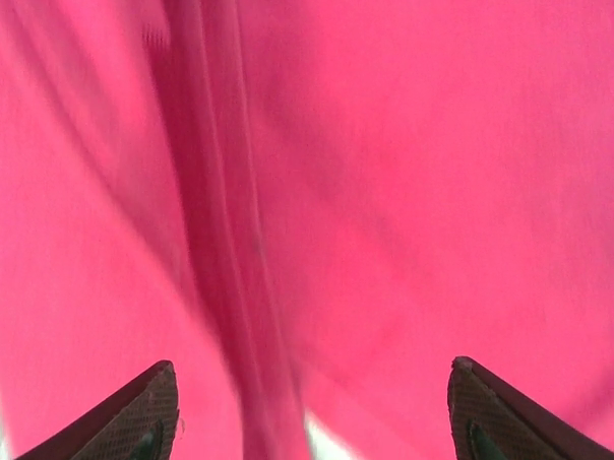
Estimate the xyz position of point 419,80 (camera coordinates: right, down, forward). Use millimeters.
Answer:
(46, -61, 163)

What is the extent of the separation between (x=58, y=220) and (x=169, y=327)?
0.222 ft

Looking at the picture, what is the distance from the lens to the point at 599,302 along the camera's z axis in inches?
6.53

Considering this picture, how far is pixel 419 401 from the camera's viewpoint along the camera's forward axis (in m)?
0.17

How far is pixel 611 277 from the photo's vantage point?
165 mm

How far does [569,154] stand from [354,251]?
96mm

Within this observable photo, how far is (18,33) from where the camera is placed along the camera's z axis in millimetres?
169

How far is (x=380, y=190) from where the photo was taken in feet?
0.55

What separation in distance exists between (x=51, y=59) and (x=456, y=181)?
179 millimetres

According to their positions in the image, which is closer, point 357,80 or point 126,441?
point 126,441

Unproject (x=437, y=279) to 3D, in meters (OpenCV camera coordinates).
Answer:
(0.055, 0.021, 0.168)

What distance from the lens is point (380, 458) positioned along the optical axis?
175 mm

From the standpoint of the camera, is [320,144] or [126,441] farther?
[320,144]

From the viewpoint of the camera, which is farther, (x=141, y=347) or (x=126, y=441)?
(x=141, y=347)

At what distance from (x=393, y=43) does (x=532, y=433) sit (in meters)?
0.15

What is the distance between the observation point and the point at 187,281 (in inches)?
6.80

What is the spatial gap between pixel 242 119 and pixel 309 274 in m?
0.07

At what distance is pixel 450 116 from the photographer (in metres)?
0.16

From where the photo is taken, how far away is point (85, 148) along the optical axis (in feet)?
0.56

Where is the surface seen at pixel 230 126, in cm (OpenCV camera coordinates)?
(-3.2, -4.3, 16.7)

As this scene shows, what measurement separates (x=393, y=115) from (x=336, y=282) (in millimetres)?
73
